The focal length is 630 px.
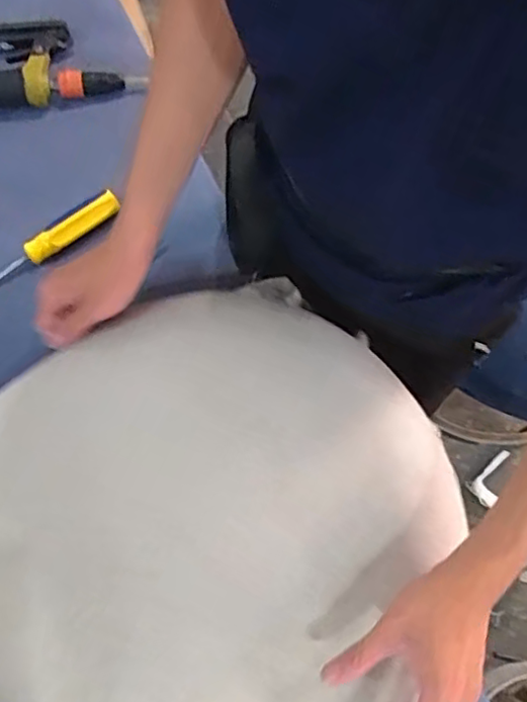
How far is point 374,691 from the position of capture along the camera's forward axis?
0.489 metres

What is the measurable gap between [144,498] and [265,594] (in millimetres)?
132

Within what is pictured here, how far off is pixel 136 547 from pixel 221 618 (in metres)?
0.093

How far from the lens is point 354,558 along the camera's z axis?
0.508 m

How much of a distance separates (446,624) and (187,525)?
0.219 meters

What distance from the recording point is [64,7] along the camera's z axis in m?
0.776

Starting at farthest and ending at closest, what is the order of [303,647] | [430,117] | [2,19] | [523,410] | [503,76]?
[523,410] > [2,19] > [303,647] > [430,117] > [503,76]

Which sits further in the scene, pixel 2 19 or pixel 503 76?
pixel 2 19

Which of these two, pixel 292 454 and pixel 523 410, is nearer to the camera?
pixel 292 454

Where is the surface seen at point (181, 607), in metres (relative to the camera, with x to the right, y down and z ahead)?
(-0.069, 0.215, 0.504)

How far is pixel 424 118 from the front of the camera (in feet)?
0.998

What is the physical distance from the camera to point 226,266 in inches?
27.40

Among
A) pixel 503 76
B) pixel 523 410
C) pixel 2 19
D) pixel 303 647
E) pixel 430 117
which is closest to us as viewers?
pixel 503 76

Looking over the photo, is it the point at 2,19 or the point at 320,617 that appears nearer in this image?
the point at 320,617

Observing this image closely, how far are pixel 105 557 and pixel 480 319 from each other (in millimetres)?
378

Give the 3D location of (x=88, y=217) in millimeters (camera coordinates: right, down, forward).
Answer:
(-190, -142, 687)

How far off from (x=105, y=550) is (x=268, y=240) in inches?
12.01

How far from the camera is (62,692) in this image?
18.99 inches

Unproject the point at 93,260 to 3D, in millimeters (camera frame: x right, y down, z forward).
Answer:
(-153, -80, 568)

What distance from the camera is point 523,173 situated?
0.323 metres

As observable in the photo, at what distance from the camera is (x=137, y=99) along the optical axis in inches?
29.46

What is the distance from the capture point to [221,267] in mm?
696

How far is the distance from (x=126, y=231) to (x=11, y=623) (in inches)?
13.65
